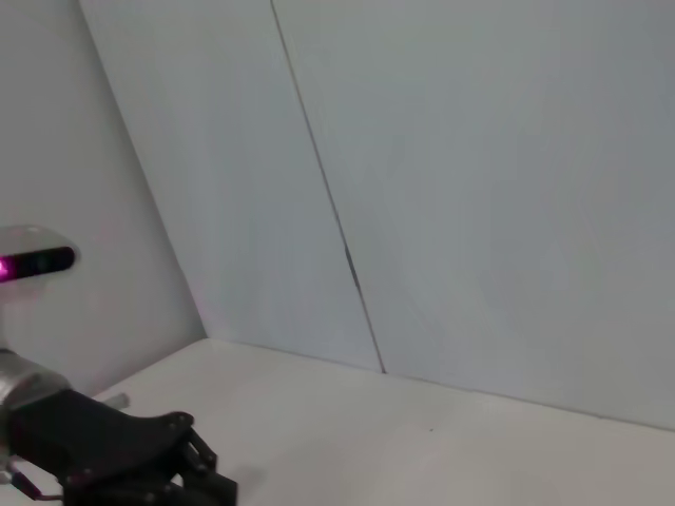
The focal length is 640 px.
Seen from the camera, the spot at [266, 332] lies at a depth of 34.0 in.
Of the spot at [580, 65] and the spot at [429, 65], the more remote from the camera is the spot at [429, 65].
Behind the spot at [558, 159], at a greater camera distance, sits the spot at [175, 116], by 13.9 in.
